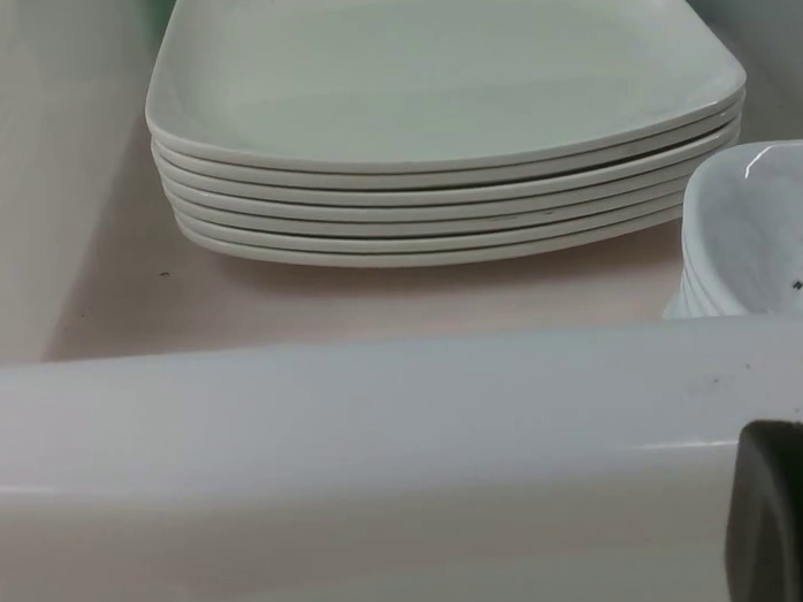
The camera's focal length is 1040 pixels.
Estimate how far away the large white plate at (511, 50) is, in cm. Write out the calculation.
Physical size ≈ 23.5 cm
Edges: (153, 74), (711, 32)
Apparent size = sqrt((711 - 153)^2 + (74 - 32)^2) = 560 px
Depth = focal length * physical size / apparent size = 1040 * 23.5 / 560 = 43.6 cm
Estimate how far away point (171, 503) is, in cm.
14.4
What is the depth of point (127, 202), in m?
0.467
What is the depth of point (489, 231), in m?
0.379
